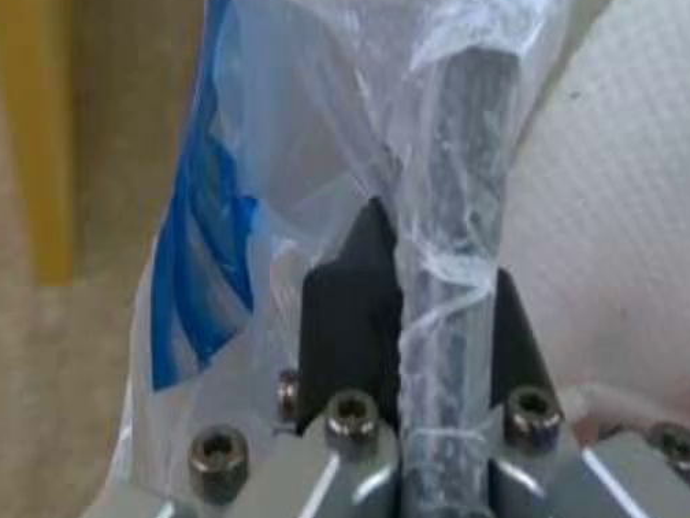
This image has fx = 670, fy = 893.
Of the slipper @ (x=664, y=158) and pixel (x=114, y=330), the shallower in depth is the slipper @ (x=664, y=158).
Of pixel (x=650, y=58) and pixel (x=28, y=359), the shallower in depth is pixel (x=650, y=58).
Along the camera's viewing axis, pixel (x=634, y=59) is 6 inches out.
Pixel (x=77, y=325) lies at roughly 16 inches from the camera.
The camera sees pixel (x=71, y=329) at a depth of 16 inches.
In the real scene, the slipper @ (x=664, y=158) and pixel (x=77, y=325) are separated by 14 inches, point to point.
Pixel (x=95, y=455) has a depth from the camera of 15 inches.
